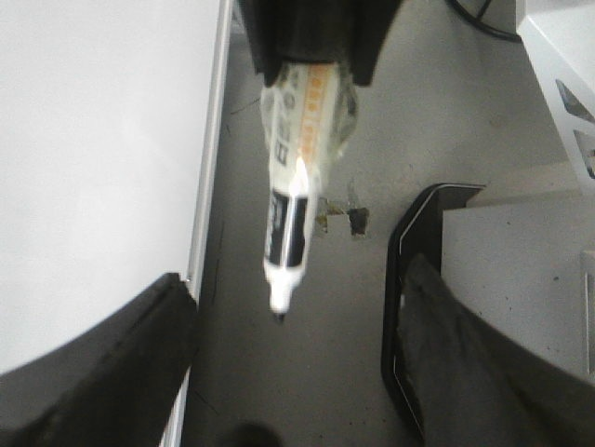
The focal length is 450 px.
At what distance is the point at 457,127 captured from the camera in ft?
3.712

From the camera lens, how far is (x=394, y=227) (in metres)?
1.093

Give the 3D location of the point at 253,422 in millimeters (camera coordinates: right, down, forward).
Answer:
(-101, 494, 1035)

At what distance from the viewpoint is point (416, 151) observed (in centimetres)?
112.8

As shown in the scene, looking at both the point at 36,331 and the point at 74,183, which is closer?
the point at 36,331

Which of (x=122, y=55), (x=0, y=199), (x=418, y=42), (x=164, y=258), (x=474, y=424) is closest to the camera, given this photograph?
(x=474, y=424)

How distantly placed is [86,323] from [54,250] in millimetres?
62

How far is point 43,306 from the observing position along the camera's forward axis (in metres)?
0.328

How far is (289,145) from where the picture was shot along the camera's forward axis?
0.124m

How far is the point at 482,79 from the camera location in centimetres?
115.1

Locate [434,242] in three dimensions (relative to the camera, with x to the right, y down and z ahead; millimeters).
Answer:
(282, 82, 946)

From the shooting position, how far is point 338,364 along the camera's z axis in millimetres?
1044

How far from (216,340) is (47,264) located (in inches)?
31.38

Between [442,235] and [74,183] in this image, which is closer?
[74,183]

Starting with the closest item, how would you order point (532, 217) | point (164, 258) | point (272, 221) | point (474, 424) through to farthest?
1. point (474, 424)
2. point (272, 221)
3. point (164, 258)
4. point (532, 217)

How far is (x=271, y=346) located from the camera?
3.495ft

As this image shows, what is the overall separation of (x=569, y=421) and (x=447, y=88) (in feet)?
3.892

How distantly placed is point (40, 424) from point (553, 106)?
485 millimetres

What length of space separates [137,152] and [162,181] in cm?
3.5

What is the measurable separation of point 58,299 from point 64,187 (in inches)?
3.23

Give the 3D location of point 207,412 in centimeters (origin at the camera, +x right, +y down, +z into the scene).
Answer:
(-20.6, 47.6, 104.7)

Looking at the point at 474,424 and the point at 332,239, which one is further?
the point at 332,239

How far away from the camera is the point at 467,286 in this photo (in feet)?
2.522
